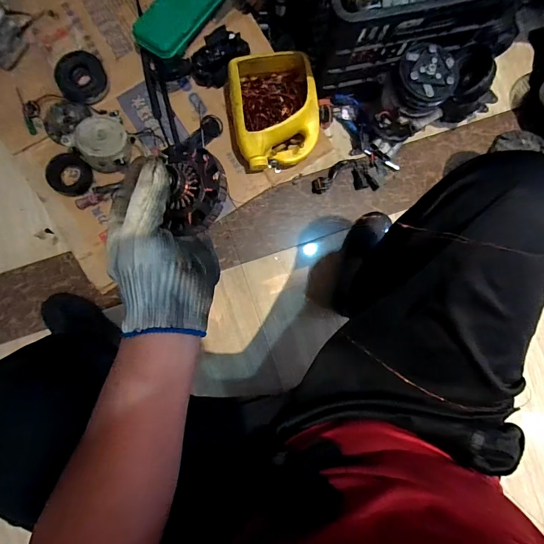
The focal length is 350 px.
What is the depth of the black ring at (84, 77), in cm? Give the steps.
Endpoints: (80, 50), (81, 104)
Real size ≈ 12.6 cm
Size in pixels = √((81 - 80)² + (104 - 50)²) = 54 px
Distance from the camera = focal length · real size / size in pixels = 350 · 12.6 / 54 = 81.7 cm
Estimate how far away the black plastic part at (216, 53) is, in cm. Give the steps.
Endpoints: (239, 32), (197, 84)
Real size ≈ 15.1 cm
Size in pixels = √((239 - 197)² + (84 - 32)²) = 67 px
Distance from the camera = focal length · real size / size in pixels = 350 · 15.1 / 67 = 78.9 cm
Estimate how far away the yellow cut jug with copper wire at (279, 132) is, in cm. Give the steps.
Endpoints: (262, 54), (262, 171)
Real size ≈ 25.9 cm
Size in pixels = 171 - 54 = 117 px
Distance from the camera = focal length · real size / size in pixels = 350 · 25.9 / 117 = 77.5 cm
